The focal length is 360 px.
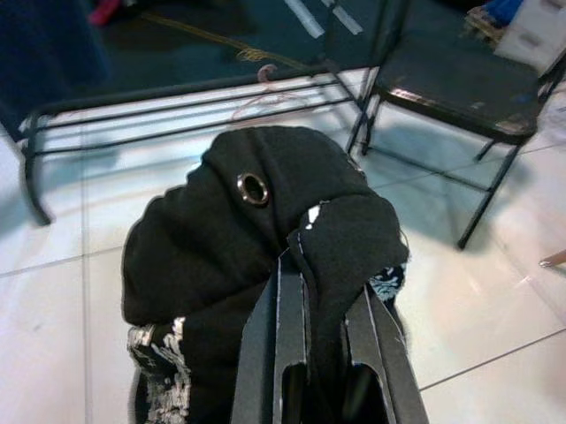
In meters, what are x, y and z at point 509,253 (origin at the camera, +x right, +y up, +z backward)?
(0.615, -0.120, -0.990)

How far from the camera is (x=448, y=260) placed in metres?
0.967

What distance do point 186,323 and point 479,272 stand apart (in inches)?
39.24

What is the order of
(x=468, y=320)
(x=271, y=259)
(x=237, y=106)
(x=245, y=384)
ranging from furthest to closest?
1. (x=237, y=106)
2. (x=468, y=320)
3. (x=271, y=259)
4. (x=245, y=384)

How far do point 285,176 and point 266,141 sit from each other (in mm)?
21

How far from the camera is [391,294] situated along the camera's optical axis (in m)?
0.102

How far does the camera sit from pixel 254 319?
7.5cm

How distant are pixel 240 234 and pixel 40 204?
3.229 ft

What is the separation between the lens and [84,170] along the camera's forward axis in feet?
3.456

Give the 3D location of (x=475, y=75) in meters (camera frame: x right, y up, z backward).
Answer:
(0.448, 0.321, -0.853)

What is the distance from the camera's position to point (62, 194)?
0.993 metres

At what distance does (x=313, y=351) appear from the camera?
76 mm

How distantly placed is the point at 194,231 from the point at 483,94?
2.859 ft

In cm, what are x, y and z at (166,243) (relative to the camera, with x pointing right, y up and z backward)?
(-4.5, -1.2, -13.6)

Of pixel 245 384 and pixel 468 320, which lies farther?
pixel 468 320

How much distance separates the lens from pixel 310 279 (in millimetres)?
83

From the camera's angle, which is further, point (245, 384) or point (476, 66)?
point (476, 66)

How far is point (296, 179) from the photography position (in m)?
0.116

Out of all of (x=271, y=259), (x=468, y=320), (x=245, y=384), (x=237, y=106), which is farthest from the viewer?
(x=237, y=106)

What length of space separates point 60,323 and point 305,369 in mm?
905

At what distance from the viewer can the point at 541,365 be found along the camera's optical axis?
0.816 m

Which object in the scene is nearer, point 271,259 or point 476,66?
point 271,259

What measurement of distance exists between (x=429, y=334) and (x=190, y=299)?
841 mm
